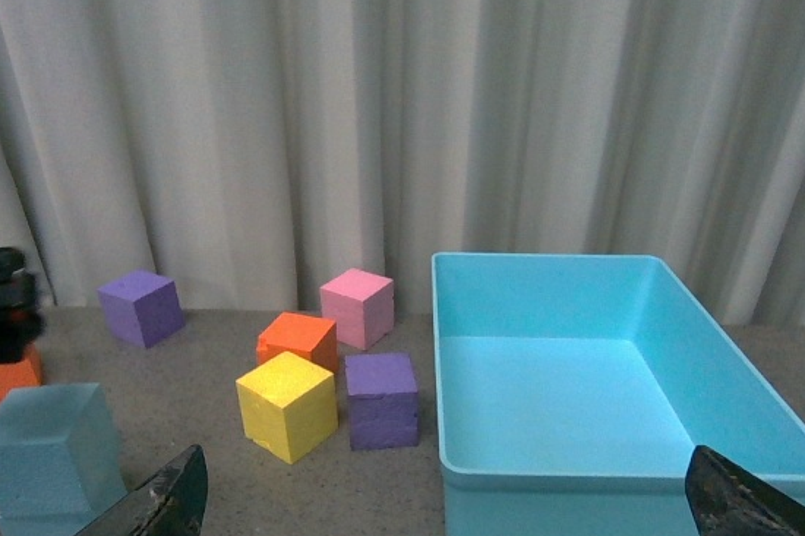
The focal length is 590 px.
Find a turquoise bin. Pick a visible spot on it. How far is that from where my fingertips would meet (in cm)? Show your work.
Where the fingertips would meet: pixel (433, 461), depth: about 10.0 cm
Turquoise bin: pixel (586, 374), depth: about 60.0 cm
Forward = object depth - fingertip depth = 60.0 - 10.0 = 50.0 cm
Right of the fingertips: about 19.7 cm
Down from the fingertips: about 2.2 cm
Total distance = sqrt(forward^2 + right^2 + down^2) = sqrt(50.0^2 + 19.7^2 + 2.2^2) = 53.8 cm
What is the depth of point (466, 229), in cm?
68.8
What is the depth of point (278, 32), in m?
0.597
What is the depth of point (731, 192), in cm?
67.5
